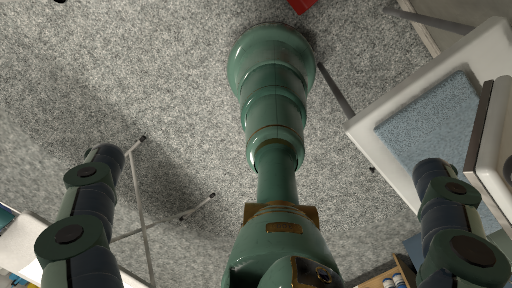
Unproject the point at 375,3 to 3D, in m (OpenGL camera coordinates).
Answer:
(0.613, 0.721, -1.519)

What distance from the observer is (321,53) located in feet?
5.41

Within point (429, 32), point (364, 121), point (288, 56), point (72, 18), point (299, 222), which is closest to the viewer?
point (299, 222)

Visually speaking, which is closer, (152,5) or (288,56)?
(288,56)

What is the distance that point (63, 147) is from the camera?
78.93 inches

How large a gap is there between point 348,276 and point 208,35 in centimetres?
222.9

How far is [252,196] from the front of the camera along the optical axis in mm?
2155

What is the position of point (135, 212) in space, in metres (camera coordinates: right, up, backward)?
(-0.924, -0.525, -2.269)

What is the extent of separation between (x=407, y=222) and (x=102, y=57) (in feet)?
7.73

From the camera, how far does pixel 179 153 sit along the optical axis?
6.553 ft

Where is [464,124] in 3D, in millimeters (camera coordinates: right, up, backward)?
(612, 57, -869)

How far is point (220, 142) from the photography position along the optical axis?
194.5 centimetres

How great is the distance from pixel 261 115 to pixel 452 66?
54.6 centimetres

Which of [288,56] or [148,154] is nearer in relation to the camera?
[288,56]

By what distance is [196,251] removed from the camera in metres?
2.46

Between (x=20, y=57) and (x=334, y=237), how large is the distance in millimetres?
2415

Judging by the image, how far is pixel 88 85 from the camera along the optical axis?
1.78 meters

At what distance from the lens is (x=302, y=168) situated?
79.65 inches

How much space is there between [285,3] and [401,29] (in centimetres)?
63.4

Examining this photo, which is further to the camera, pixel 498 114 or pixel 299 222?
pixel 498 114

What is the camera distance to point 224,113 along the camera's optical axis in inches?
72.60

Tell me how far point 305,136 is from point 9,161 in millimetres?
2061

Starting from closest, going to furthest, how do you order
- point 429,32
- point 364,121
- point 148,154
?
point 364,121 < point 429,32 < point 148,154
